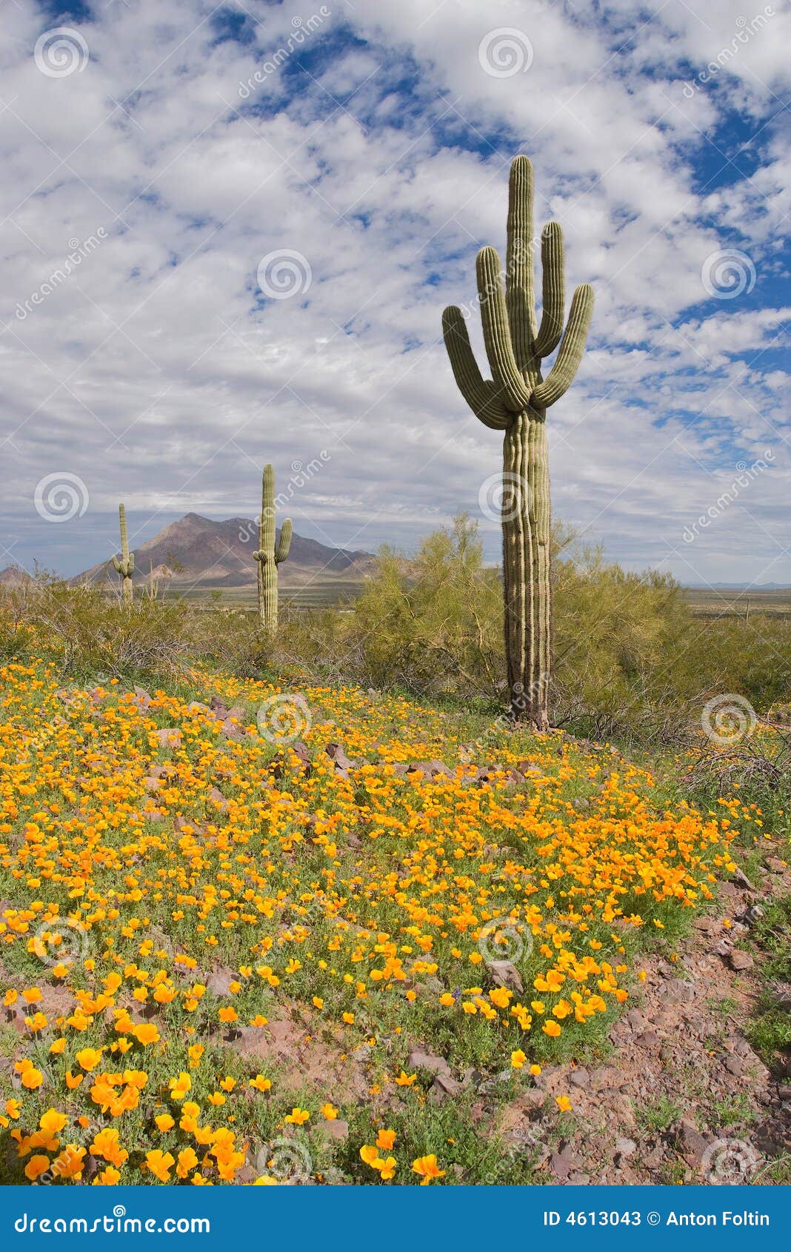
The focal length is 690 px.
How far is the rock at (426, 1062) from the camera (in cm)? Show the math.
Edges: (407, 1057), (450, 1071)
True size: about 18.6 cm
Apparent size = sqrt((450 - 407)^2 + (1071 - 1057)^2) = 45 px
Distance from the camera = focal length * true size / apparent size = 690 * 18.6 / 45 = 285.2 cm
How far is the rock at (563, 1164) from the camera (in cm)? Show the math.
Edges: (565, 1145), (565, 1179)
True size: about 12.4 cm
Apparent size = 1179 - 1145 = 34 px
Distance from the camera = focal length * true size / apparent size = 690 * 12.4 / 34 = 251.6 cm
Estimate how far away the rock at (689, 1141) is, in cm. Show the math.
Edges: (674, 1127), (703, 1154)
True size: about 15.8 cm
Apparent size = sqrt((703 - 674)^2 + (1154 - 1127)^2) = 40 px
Distance from the camera = focal length * true size / apparent size = 690 * 15.8 / 40 = 272.6 cm
